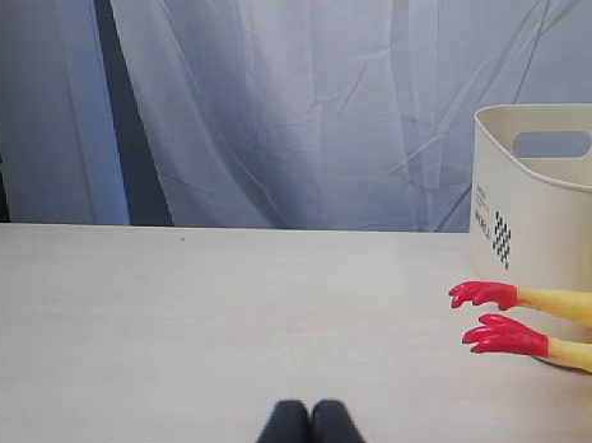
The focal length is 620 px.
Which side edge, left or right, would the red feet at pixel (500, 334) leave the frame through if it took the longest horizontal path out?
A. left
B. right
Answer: A. left
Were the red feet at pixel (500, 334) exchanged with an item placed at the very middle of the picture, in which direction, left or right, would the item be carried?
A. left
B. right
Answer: B. right
